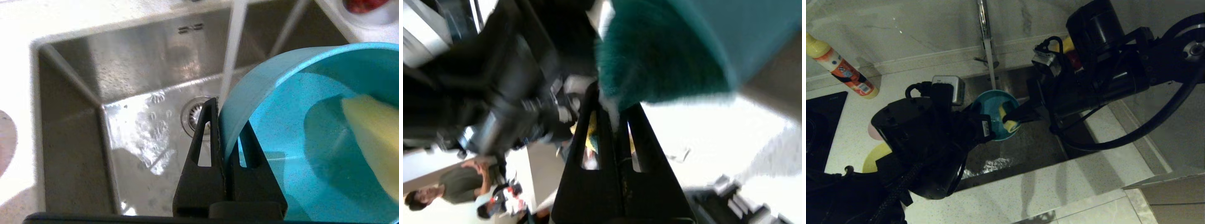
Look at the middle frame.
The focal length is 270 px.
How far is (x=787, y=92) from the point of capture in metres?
0.26

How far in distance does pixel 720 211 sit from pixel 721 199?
0.294 ft

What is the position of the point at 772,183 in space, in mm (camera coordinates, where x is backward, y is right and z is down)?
(-266, 160, 67)

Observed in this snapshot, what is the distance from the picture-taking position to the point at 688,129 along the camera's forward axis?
1.109 ft

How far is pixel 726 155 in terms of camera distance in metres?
0.30

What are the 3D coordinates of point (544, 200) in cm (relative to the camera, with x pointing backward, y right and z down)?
(-164.1, -35.9, 54.4)

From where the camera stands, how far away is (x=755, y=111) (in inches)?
10.01

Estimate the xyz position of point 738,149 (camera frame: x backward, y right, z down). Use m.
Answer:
(-0.285, 0.138, 0.038)

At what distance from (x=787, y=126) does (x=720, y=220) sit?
0.56m

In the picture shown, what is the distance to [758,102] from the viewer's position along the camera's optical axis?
250 mm

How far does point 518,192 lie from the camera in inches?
69.69

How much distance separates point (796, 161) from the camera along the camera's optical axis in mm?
240

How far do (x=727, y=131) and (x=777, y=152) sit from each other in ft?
0.16

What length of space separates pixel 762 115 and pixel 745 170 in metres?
0.07

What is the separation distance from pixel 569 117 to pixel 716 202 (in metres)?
0.51

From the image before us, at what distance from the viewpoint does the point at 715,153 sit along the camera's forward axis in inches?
12.34

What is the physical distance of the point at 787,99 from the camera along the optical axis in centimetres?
24.9
